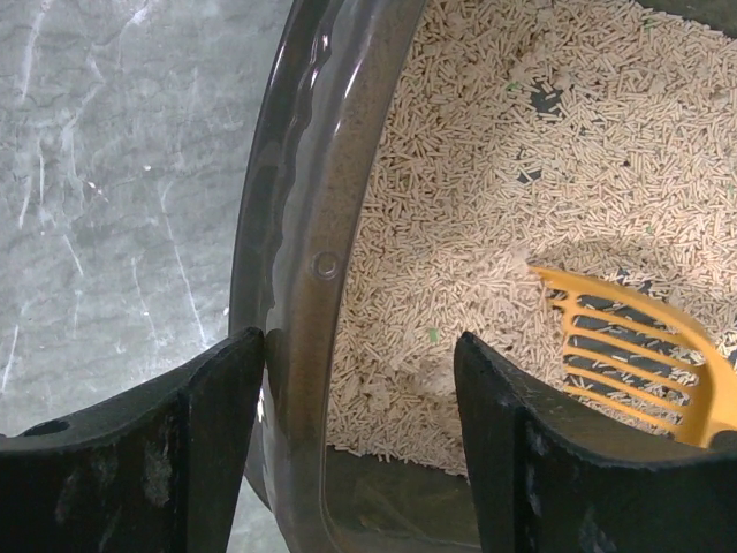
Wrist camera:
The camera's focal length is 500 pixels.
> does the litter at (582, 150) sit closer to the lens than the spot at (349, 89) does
nope
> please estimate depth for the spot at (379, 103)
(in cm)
~12.0 cm
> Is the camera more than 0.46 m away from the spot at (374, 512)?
nope
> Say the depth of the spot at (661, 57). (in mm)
~220 mm
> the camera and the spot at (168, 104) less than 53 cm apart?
yep
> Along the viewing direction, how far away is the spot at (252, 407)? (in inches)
~5.3 in
